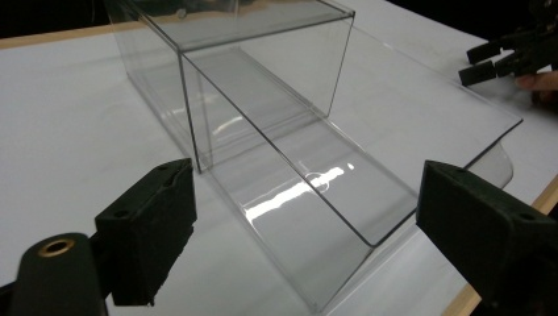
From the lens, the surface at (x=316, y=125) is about 30.7 cm away.
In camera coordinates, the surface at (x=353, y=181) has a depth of 25.7 cm.
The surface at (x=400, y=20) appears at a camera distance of 56.2 cm.
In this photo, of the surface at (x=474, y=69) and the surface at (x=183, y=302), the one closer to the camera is the surface at (x=183, y=302).
